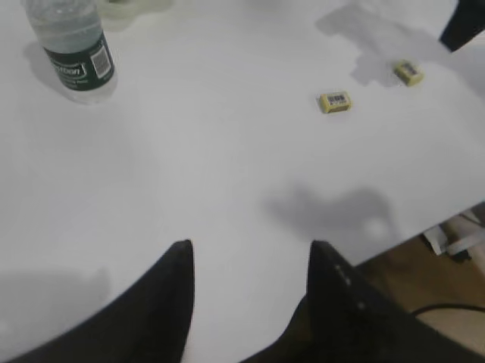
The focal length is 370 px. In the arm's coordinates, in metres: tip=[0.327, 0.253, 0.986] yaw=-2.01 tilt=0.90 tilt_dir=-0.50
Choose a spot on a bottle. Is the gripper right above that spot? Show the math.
Bottle: at (66, 26)
Where the gripper would land: (225, 338)
Offset right in the image: about -0.151 m
Offset up in the image: about 0.242 m
Image right, in the arm's axes = (cos(yaw), sin(yaw)) = (cos(-2.01), sin(-2.01)) = (-0.425, -0.905)
Image up, in the arm's axes = (-sin(yaw), cos(yaw)) = (0.905, -0.425)
Move = offset right * image right + offset up * image up = -0.151 * (-0.425, -0.905) + 0.242 * (0.905, -0.425) = (0.283, 0.034) m
New position = tip + move = (0.327, 0.253) + (0.283, 0.034) = (0.610, 0.287) m
Length of the move = sqrt(0.283^2 + 0.034^2) = 0.285 m
Lined up (within 0.02 m)? 0.285 >= 0.02, so no
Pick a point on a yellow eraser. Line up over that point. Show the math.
Yellow eraser: at (332, 102)
Where the gripper would land: (225, 338)
Offset right in the image: about 0.115 m
Offset up in the image: about 0.247 m
Image right, in the arm's axes = (cos(yaw), sin(yaw)) = (cos(-2.01), sin(-2.01)) = (-0.425, -0.905)
Image up, in the arm's axes = (-sin(yaw), cos(yaw)) = (0.905, -0.425)
Move = offset right * image right + offset up * image up = 0.115 * (-0.425, -0.905) + 0.247 * (0.905, -0.425) = (0.175, -0.209) m
New position = tip + move = (0.327, 0.253) + (0.175, -0.209) = (0.502, 0.044) m
Length of the move = sqrt(0.175^2 + (-0.209)^2) = 0.273 m
Lined up before the move (within 0.02 m)? 0.273 >= 0.02, so no
